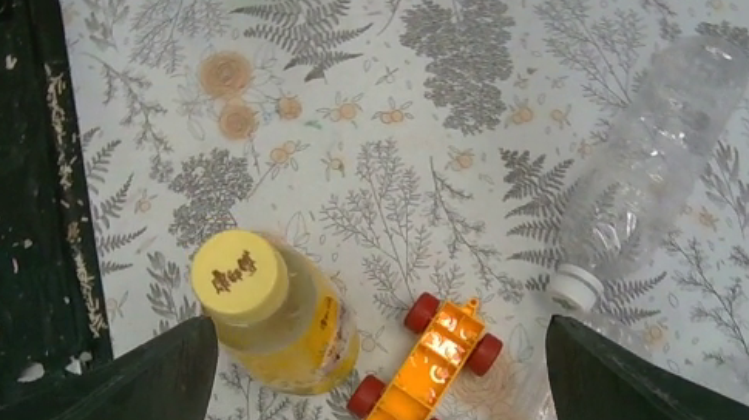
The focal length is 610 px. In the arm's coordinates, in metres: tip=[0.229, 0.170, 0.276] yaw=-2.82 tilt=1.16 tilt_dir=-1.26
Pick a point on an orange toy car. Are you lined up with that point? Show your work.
Orange toy car: pixel (397, 411)
Where the gripper would land if lowered straight down: (375, 391)
Gap right in the image ≈ 0.015 m
Gap up in the image ≈ -0.012 m
Image right, in the arm's axes = (cos(yaw), sin(yaw)) = (cos(-2.82), sin(-2.82)) = (-0.949, -0.316)
Image up, in the arm's axes = (-sin(yaw), cos(yaw)) = (0.316, -0.949)
Move = gap right × image right + gap up × image up = 0.015 × (-0.949, -0.316) + (-0.012) × (0.316, -0.949) = (-0.018, 0.007) m
Target = tip + move = (0.229, 0.170) + (-0.018, 0.007) = (0.211, 0.177) m
Length of the move = √((-0.018)² + 0.007²) = 0.019 m
Lined up (within 0.02 m)? 0.019 < 0.02, so yes
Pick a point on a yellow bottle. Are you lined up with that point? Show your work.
Yellow bottle: pixel (281, 315)
Where the gripper would land if lowered straight down: (375, 391)
Gap right in the image ≈ -0.033 m
Gap up in the image ≈ 0.014 m
Image right, in the arm's axes = (cos(yaw), sin(yaw)) = (cos(-2.82), sin(-2.82)) = (-0.949, -0.316)
Image up, in the arm's axes = (-sin(yaw), cos(yaw)) = (0.316, -0.949)
Move = gap right × image right + gap up × image up = -0.033 × (-0.949, -0.316) + 0.014 × (0.316, -0.949) = (0.036, -0.003) m
Target = tip + move = (0.229, 0.170) + (0.036, -0.003) = (0.265, 0.167) m
Length of the move = √(0.036² + (-0.003)²) = 0.036 m
Lined up (within 0.02 m)? 0.036 ≥ 0.02, so no
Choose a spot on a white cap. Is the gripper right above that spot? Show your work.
White cap: pixel (573, 287)
Where the gripper would land if lowered straight down: (375, 391)
Gap right in the image ≈ 0.121 m
Gap up in the image ≈ 0.061 m
Image right, in the arm's axes = (cos(yaw), sin(yaw)) = (cos(-2.82), sin(-2.82)) = (-0.949, -0.316)
Image up, in the arm's axes = (-sin(yaw), cos(yaw)) = (0.316, -0.949)
Move = gap right × image right + gap up × image up = 0.121 × (-0.949, -0.316) + 0.061 × (0.316, -0.949) = (-0.096, -0.096) m
Target = tip + move = (0.229, 0.170) + (-0.096, -0.096) = (0.133, 0.074) m
Length of the move = √((-0.096)² + (-0.096)²) = 0.136 m
Lined up (within 0.02 m)? 0.136 ≥ 0.02, so no
